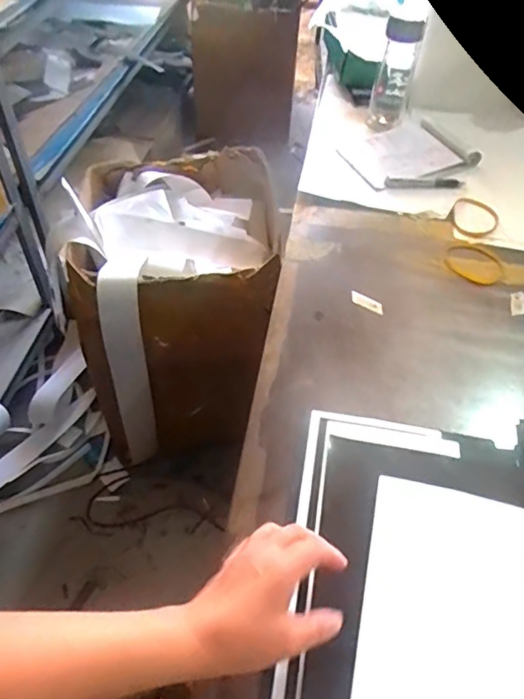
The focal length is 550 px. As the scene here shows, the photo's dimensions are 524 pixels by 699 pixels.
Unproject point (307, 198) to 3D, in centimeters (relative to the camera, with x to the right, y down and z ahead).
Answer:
(7.3, -24.4, 88.5)

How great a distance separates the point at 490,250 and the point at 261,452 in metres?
0.481

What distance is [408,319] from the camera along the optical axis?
0.708 m

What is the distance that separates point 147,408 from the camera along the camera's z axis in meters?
1.380

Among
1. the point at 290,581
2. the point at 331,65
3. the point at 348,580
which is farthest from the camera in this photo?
the point at 331,65

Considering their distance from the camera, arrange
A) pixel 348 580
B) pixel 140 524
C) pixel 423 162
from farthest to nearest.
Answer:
pixel 140 524
pixel 423 162
pixel 348 580

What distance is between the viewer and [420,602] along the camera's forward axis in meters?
0.483

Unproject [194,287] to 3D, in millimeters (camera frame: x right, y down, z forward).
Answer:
(-139, -128, 1135)

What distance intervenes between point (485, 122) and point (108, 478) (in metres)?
1.230

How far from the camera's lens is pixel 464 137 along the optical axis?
0.983m

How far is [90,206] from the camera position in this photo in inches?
56.70

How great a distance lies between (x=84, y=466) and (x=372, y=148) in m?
1.073

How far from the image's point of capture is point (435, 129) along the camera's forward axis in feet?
3.171

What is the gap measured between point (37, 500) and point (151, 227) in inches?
31.11

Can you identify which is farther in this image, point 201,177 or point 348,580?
point 201,177

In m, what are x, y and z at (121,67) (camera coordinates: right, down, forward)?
(-0.495, -0.992, 1.930)

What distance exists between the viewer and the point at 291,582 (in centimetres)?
40.6

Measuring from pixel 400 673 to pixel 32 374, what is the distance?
154.8 cm

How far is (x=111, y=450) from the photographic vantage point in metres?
1.475

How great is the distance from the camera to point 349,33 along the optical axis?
1115 millimetres

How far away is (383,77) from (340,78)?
126 millimetres

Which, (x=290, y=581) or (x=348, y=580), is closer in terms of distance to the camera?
(x=290, y=581)

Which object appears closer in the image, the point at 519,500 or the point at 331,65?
the point at 519,500
